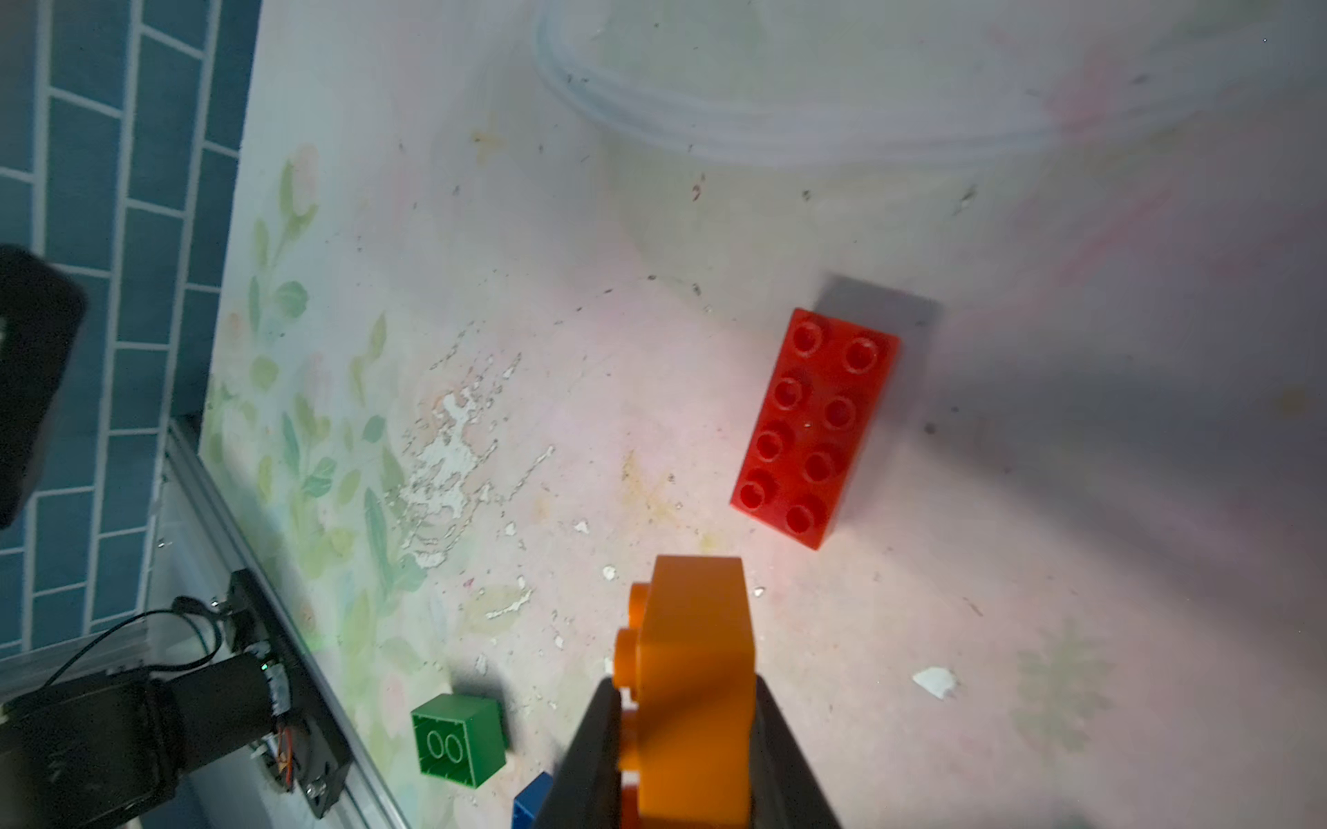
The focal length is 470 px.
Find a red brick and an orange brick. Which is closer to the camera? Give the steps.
Red brick: at (815, 427), depth ~ 14.1 cm
Orange brick: at (692, 631), depth ~ 7.8 cm
Comparison: 7.8 < 14.1
Closer to the camera: orange brick
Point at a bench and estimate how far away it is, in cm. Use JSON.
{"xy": [1041, 574], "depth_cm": 13.2}
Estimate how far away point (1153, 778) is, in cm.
12.2
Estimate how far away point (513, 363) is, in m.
0.231
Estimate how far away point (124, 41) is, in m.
0.335
